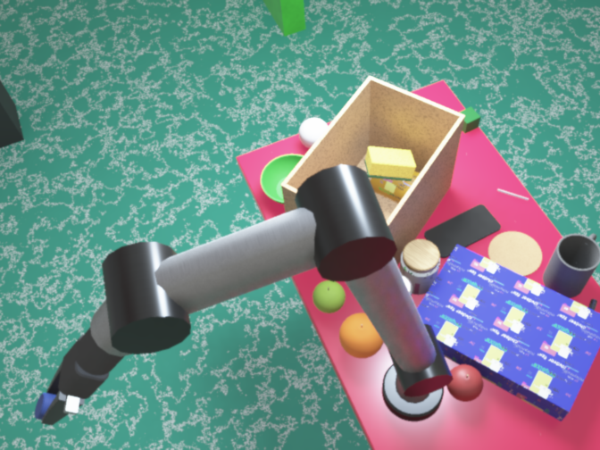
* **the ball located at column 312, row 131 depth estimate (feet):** 4.8
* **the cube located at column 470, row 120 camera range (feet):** 4.8
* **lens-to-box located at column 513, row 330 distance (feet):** 3.9
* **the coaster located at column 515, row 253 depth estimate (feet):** 4.4
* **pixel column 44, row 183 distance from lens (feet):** 8.1
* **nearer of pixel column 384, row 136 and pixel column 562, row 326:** pixel column 562, row 326
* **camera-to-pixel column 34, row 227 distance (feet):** 7.7
